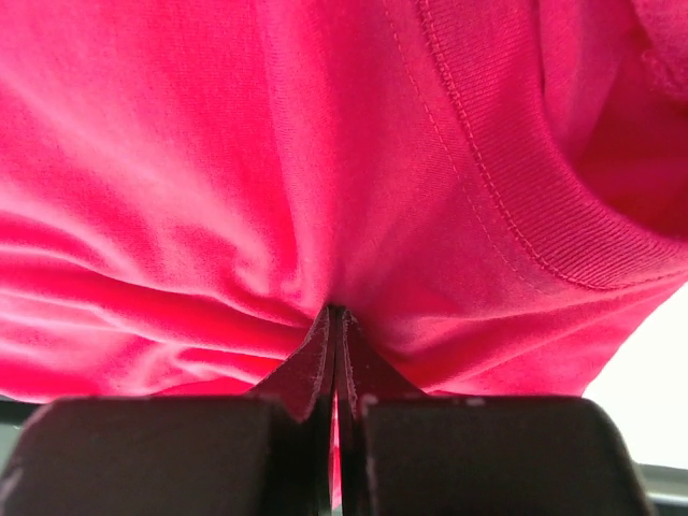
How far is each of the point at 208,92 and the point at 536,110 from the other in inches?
3.13

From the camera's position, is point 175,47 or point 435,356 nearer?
point 175,47

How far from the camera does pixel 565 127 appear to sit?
0.10 metres

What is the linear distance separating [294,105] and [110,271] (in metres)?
0.09

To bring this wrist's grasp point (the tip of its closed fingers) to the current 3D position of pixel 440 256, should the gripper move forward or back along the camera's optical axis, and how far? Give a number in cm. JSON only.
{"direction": "back", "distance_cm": 2.7}

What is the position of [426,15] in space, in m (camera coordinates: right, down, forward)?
(0.018, -0.052, 0.089)

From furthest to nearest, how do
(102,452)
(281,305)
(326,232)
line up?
(281,305) > (326,232) > (102,452)

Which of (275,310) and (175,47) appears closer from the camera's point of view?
(175,47)

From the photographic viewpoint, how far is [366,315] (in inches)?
5.43

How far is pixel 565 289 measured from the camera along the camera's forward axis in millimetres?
115

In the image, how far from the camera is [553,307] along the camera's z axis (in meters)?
0.12

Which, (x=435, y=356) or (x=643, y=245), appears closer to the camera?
(x=643, y=245)

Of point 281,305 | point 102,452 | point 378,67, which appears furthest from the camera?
point 281,305

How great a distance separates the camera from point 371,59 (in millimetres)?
96

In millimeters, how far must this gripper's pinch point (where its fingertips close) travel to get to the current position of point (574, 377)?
93

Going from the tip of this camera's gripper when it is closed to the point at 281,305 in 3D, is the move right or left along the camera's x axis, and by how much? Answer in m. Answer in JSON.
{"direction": "left", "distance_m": 0.019}

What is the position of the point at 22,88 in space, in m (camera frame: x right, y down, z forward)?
(-0.080, -0.043, 0.104)

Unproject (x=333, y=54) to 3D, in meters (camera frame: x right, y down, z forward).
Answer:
(-0.002, -0.046, 0.094)

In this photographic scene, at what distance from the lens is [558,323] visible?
131 mm

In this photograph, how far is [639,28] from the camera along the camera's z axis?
9.0cm

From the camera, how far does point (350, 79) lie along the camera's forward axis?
0.10 metres

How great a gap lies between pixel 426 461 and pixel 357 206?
0.09 m

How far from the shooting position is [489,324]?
0.14 meters

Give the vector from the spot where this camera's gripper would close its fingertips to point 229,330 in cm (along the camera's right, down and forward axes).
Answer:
(-3.9, 0.5, 0.2)

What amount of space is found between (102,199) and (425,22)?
4.00 inches

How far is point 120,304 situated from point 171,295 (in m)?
0.02

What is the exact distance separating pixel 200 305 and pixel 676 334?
0.17 metres
